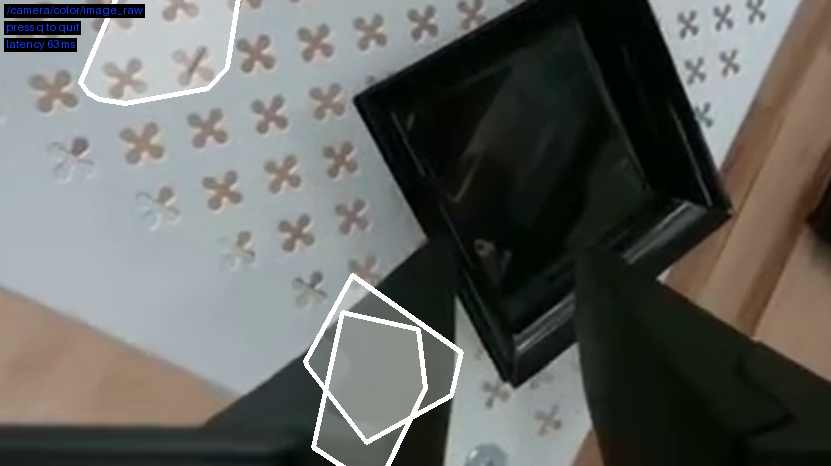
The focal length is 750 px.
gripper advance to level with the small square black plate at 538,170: 45 millimeters
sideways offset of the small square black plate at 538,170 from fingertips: right by 5 millimeters
